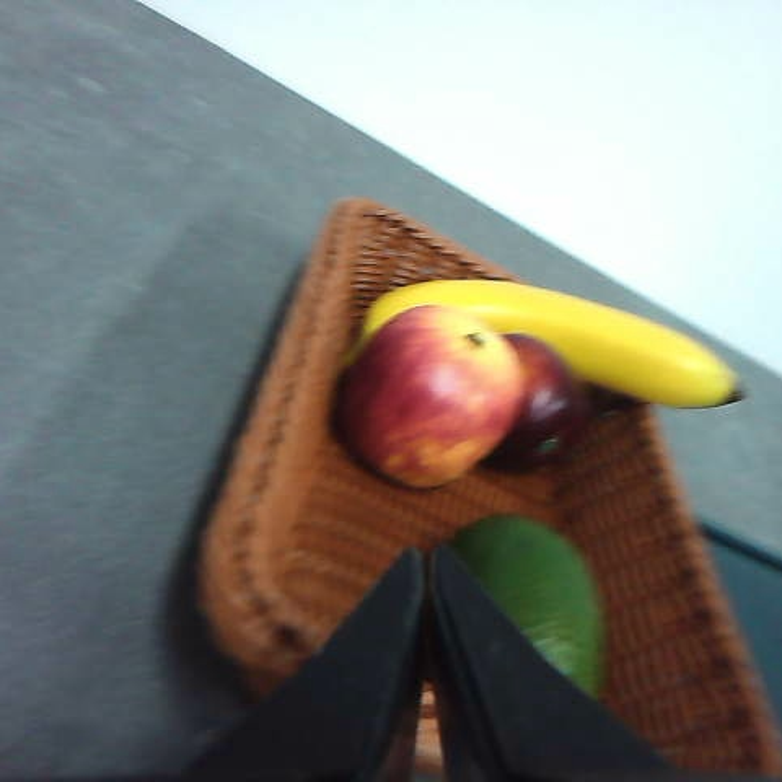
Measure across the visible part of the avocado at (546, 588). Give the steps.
True size ≈ 5.8 cm
Edge pixels: (485, 518), (602, 652)
Size in the image = √((602 − 485)² + (652 − 518)²) = 178 px
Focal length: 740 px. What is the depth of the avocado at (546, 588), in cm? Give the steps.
Distance from the camera = focal length × true size / size in the image = 740 × 5.8 / 178 = 24.1 cm
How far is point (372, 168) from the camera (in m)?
0.631
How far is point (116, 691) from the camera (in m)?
0.203
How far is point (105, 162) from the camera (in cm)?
40.2
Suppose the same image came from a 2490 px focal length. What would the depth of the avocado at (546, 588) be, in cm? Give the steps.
Distance from the camera = focal length × true size / size in the image = 2490 × 5.8 / 178 = 81.1 cm
